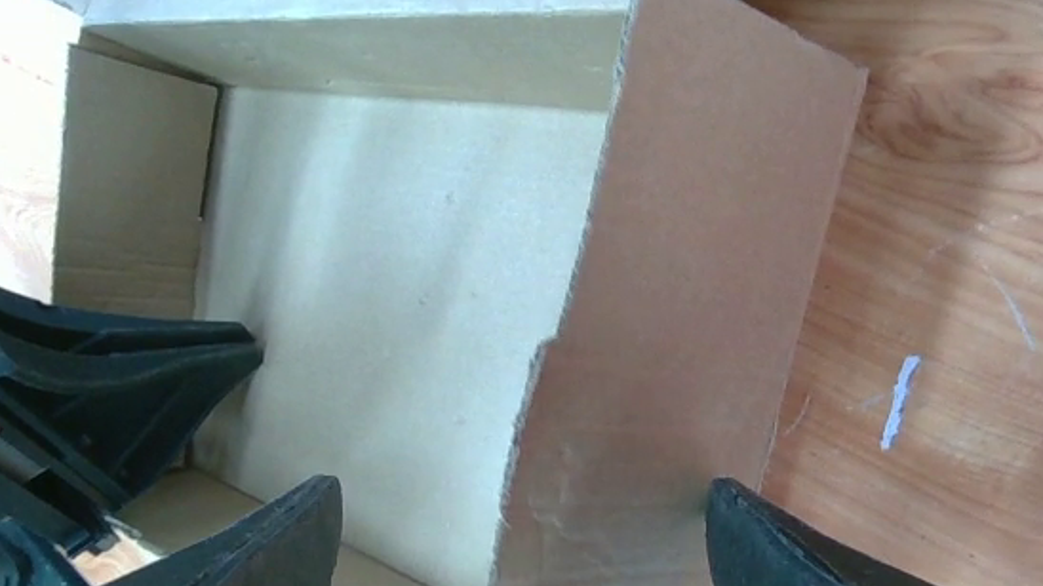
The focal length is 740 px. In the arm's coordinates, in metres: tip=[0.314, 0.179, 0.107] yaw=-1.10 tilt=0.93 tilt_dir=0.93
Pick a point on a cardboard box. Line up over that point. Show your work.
Cardboard box: pixel (387, 227)
Spot straight below the gripper: (666, 440)
Offset right in the picture ≈ -0.112 m
Offset up in the picture ≈ 0.075 m
Picture right, in the arm's axes = (cos(yaw), sin(yaw)) = (cos(-1.10), sin(-1.10)) = (0.454, -0.891)
Picture up, in the arm's axes = (-sin(yaw), cos(yaw)) = (0.891, 0.454)
Move = offset right · picture right + offset up · picture up = -0.112 · (0.454, -0.891) + 0.075 · (0.891, 0.454) = (0.016, 0.134) m
Target = tip + move = (0.314, 0.179) + (0.016, 0.134) = (0.330, 0.313) m
Distance to move = √(0.016² + 0.134²) = 0.135 m
Lined up before moving (within 0.02 m)? 0.135 ≥ 0.02, so no
